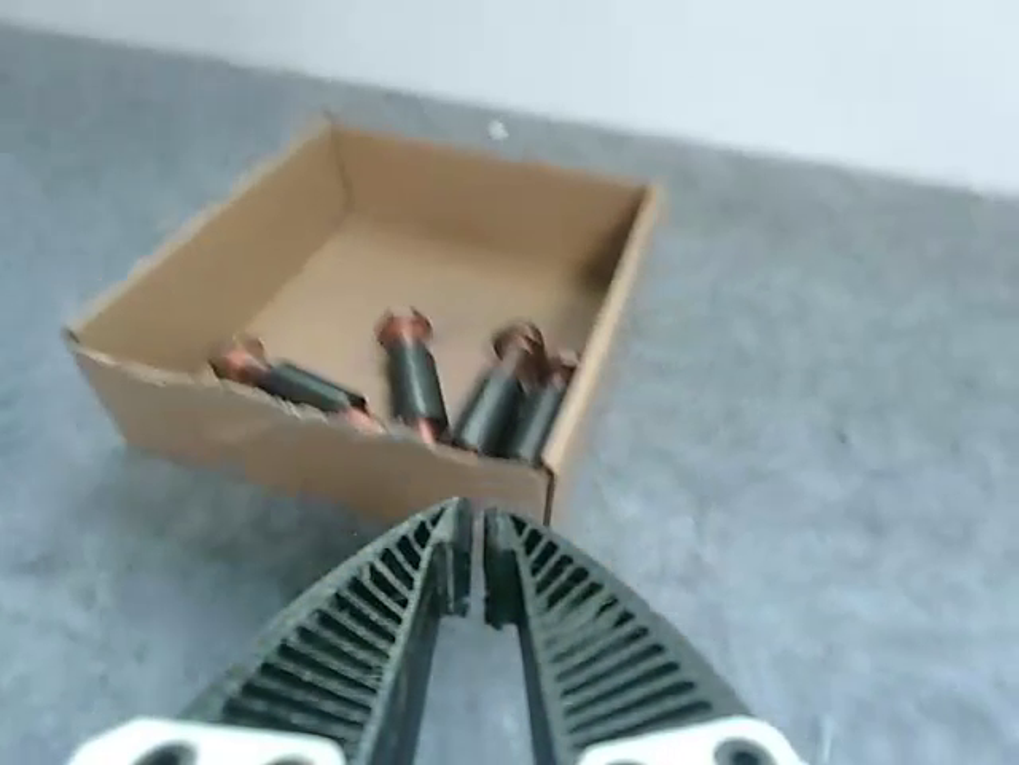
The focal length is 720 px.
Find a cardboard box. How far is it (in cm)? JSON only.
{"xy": [362, 223], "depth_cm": 34.4}
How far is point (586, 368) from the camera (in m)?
0.212
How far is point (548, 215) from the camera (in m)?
0.310
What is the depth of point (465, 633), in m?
0.205
